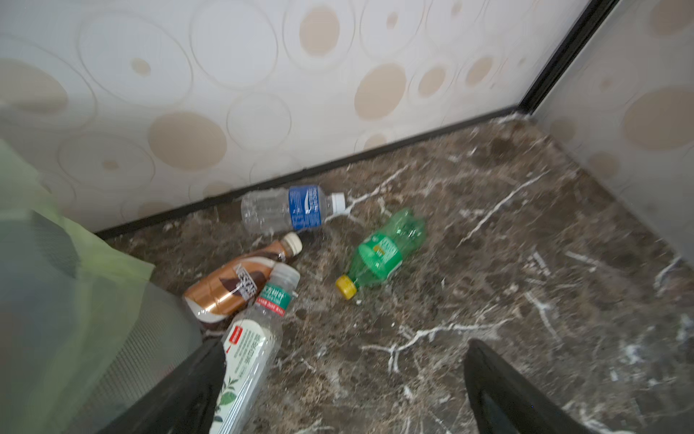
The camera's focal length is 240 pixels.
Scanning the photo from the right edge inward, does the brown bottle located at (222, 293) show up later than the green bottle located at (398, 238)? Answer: yes
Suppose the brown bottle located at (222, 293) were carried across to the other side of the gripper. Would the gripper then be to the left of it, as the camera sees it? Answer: yes
